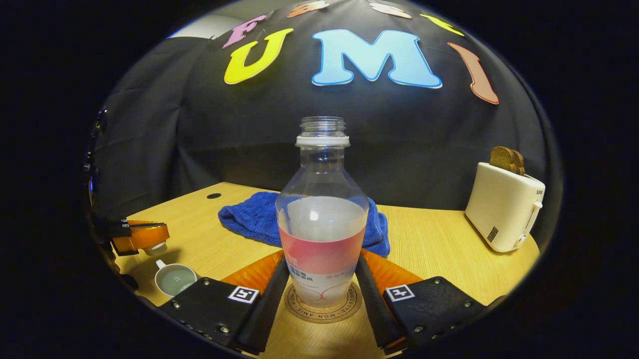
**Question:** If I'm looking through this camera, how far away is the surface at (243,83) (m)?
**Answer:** 0.436 metres

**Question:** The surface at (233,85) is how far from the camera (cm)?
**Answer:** 45.1 centimetres

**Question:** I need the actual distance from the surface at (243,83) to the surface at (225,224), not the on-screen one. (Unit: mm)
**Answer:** 547 millimetres

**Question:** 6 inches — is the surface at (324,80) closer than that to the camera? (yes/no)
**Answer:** no

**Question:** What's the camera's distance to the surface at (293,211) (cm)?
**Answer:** 8.7 centimetres

